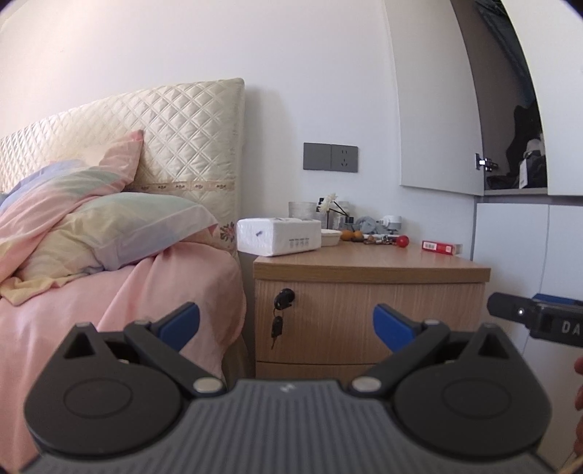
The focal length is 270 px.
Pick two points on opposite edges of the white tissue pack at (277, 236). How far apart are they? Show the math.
Real size ~ 15.4 cm
Edges: (237, 237), (321, 236)
Size in the image = sqrt((321 - 237)**2 + (237 - 236)**2) = 84 px
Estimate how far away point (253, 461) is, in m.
0.036
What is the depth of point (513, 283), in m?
0.587
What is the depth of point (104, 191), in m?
0.446
